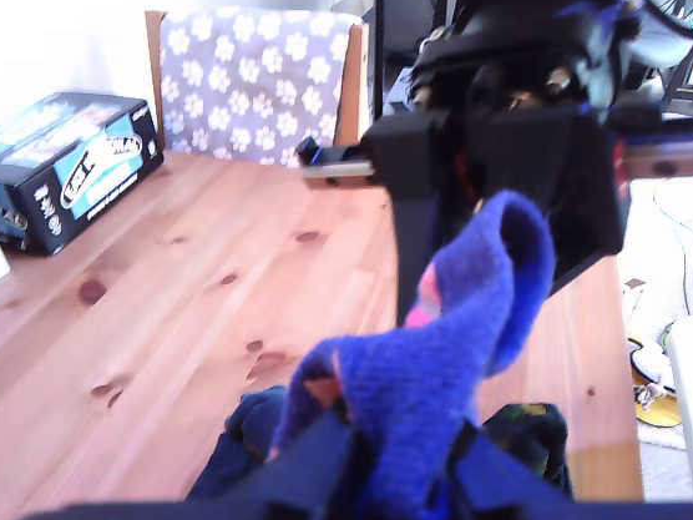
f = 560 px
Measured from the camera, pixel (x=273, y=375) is 19.2 in away.
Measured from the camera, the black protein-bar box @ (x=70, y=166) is 25.4 in away.
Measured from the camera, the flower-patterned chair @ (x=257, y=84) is 32.1 in away.
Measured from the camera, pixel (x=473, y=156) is 6.9 in away.
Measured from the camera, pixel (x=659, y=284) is 67.9 in away.
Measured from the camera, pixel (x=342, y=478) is 3.5 in away.
